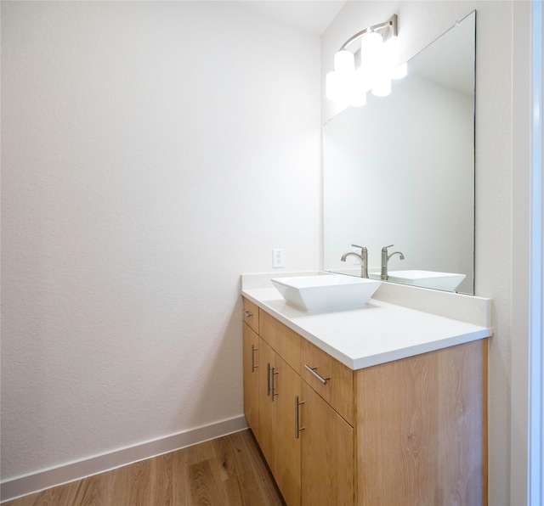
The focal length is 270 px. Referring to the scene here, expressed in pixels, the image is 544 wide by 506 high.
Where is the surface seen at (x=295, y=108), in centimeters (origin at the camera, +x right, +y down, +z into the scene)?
(16, -97, 179)

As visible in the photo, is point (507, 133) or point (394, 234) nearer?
point (507, 133)

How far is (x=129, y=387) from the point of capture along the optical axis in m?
1.42

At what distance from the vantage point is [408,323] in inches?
38.3

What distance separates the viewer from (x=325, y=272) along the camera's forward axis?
1.84m

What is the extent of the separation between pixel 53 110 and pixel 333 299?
61.8 inches

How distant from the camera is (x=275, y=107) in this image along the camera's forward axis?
5.67 feet

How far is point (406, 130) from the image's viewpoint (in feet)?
4.12

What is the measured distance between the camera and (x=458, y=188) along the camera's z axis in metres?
1.01

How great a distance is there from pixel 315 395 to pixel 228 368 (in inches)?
36.4

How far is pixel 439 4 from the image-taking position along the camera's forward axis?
1044mm

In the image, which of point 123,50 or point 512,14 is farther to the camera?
point 123,50

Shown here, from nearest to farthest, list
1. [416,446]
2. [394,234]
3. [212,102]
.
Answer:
[416,446], [394,234], [212,102]

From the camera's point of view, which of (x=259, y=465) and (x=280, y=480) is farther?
(x=259, y=465)

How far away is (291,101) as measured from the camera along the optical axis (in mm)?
1776

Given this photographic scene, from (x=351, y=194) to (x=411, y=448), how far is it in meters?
1.26

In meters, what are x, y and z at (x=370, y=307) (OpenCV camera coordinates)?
(0.45, 0.25, 1.23)

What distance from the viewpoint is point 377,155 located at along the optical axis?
1.43 m

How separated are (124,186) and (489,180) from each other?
5.21 ft

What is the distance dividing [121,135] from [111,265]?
678 millimetres

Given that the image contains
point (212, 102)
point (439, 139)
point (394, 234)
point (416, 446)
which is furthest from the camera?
point (212, 102)

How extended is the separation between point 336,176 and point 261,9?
110 centimetres

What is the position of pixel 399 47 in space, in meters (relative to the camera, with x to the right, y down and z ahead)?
(0.59, -0.96, 1.25)
